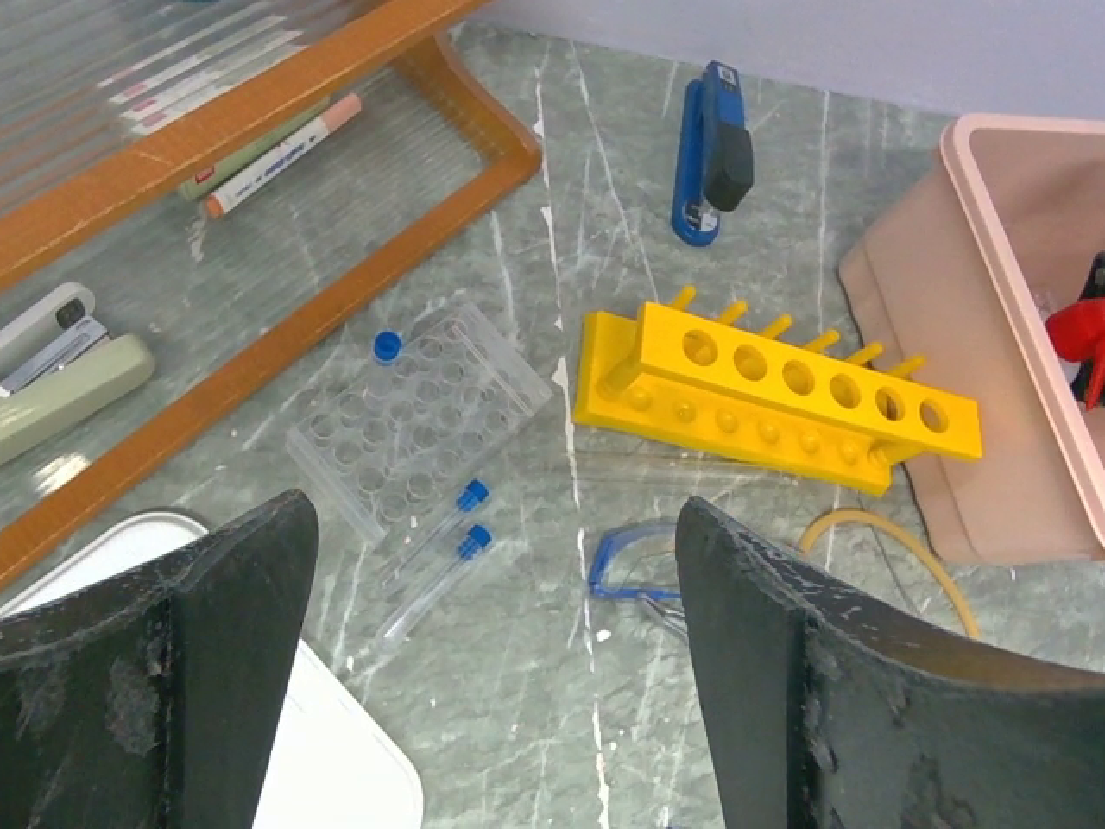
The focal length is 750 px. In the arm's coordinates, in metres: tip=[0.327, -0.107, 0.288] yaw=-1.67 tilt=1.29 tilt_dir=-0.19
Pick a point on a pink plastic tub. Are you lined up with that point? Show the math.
Pink plastic tub: at (1083, 487)
Where the gripper would land if it went straight down: (355, 639)
Offset right in the image ≈ 0.362 m
Offset up in the image ≈ 0.078 m
Image right, in the arm's axes = (cos(yaw), sin(yaw)) = (cos(-1.67), sin(-1.67)) = (-0.099, -0.995)
Image up, in the arm's axes = (-sin(yaw), cos(yaw)) = (0.995, -0.099)
Move = offset right × image right + offset up × image up = 0.362 × (-0.099, -0.995) + 0.078 × (0.995, -0.099) = (0.042, -0.368) m
Goal = tip + move = (0.327, -0.107) + (0.042, -0.368) = (0.369, -0.475) m
Length of the move = √(0.042² + (-0.368)²) = 0.370 m
Lined up (within 0.02 m)? 0.370 ≥ 0.02, so no
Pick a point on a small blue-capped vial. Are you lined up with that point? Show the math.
Small blue-capped vial: at (387, 341)
Where the gripper would land if it went straight down: (355, 639)
Offset right in the image ≈ -0.005 m (as if seen from straight overhead; perspective puts the point's pixel right of the landing spot)
Offset up in the image ≈ 0.134 m
Image right, in the arm's axes = (cos(yaw), sin(yaw)) = (cos(-1.67), sin(-1.67)) = (-0.099, -0.995)
Image up, in the arm's axes = (-sin(yaw), cos(yaw)) = (0.995, -0.099)
Move = offset right × image right + offset up × image up = -0.005 × (-0.099, -0.995) + 0.134 × (0.995, -0.099) = (0.134, -0.008) m
Goal = tip + move = (0.327, -0.107) + (0.134, -0.008) = (0.461, -0.115) m
Length of the move = √(0.134² + (-0.008)²) = 0.134 m
Lined up (within 0.02 m)? 0.134 ≥ 0.02, so no
